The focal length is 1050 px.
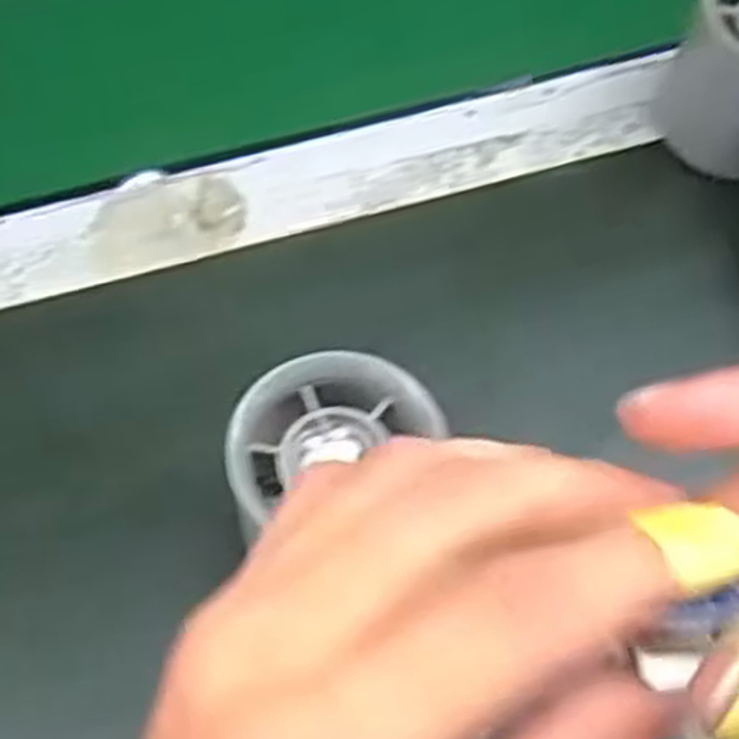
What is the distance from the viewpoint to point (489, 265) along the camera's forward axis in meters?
0.37

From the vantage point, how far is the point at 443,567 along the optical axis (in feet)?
0.54

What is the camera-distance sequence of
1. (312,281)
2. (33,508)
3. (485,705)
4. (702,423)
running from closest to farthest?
(485,705), (702,423), (33,508), (312,281)

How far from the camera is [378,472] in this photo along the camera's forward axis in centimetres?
18.2

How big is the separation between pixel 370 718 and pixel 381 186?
264 mm

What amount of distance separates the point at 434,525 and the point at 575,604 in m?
0.02

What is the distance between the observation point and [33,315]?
1.166ft

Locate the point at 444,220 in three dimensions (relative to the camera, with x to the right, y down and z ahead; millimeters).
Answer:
(25, -51, 381)

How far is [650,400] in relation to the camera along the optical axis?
0.615 feet

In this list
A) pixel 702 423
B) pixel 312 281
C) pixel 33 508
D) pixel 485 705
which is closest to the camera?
pixel 485 705

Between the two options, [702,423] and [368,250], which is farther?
[368,250]

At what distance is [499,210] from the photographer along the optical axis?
0.38 meters

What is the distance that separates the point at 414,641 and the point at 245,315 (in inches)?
8.52

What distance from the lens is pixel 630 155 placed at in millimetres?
399

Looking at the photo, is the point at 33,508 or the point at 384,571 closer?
the point at 384,571

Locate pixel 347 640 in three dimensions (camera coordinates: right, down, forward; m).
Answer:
(-0.003, 0.041, 0.157)

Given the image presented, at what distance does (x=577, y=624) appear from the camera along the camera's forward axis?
0.16m

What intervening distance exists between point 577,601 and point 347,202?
24.4cm

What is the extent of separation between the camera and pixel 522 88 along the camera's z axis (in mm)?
412

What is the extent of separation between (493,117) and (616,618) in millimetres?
275

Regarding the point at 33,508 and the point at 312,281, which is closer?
the point at 33,508

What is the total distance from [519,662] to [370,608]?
23mm

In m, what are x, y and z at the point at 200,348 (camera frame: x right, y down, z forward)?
(-0.057, -0.007, 0.353)
